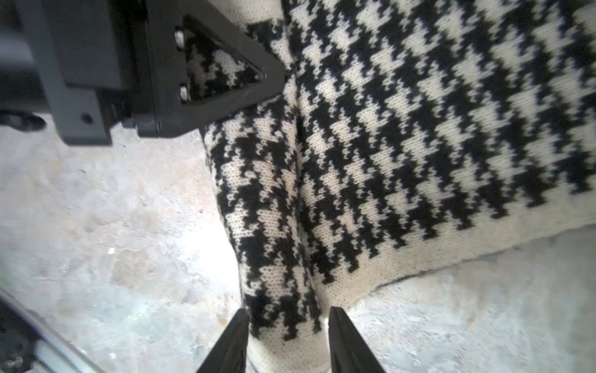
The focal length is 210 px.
the fabric near (417, 157) relative to gripper = right 8.5 cm, up 4.6 cm, forward 7.5 cm
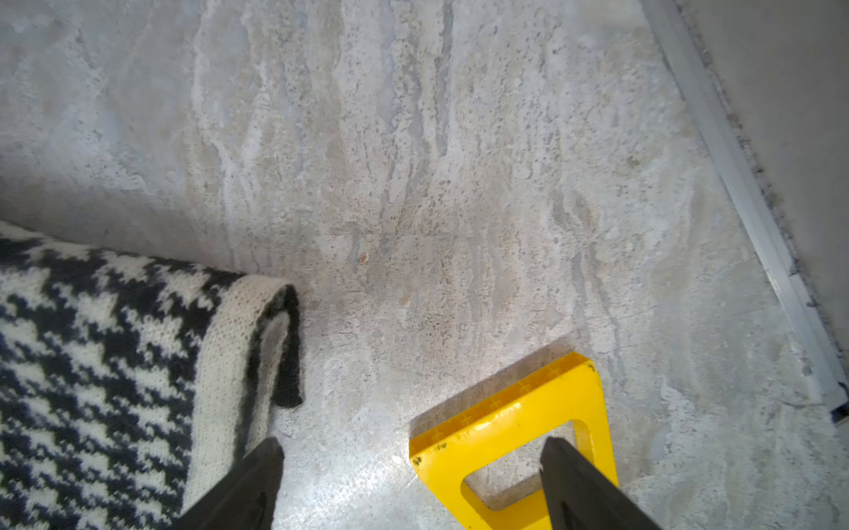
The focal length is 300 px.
the black-and-white houndstooth scarf near (143, 370) relative to gripper = left 10.9 cm, up 0.4 cm, forward 2.8 cm
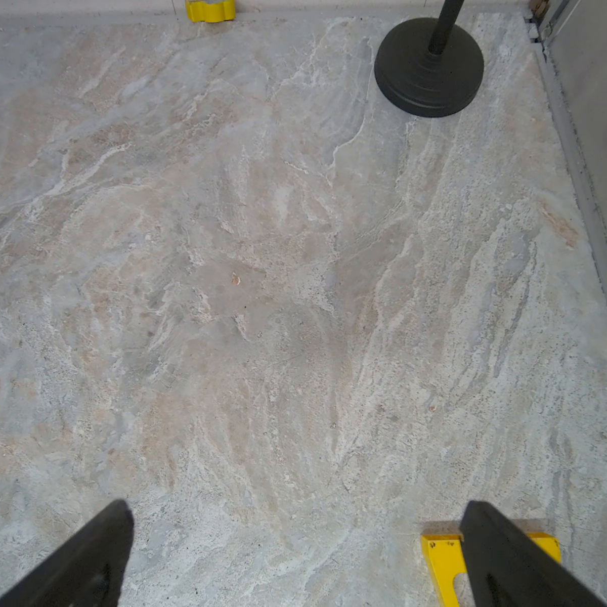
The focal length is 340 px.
the round black stand near (427, 57) relative to gripper = right 13.7 cm, up 15.9 cm, forward 38.6 cm
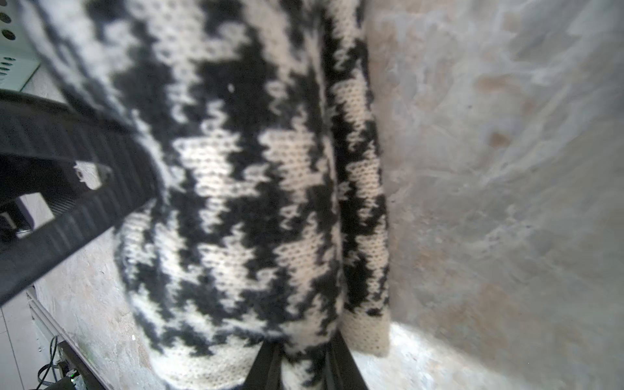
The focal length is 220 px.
the fabric near (252, 256) relative to gripper = left 1.5 cm, up 4.8 cm, back 1.4 cm
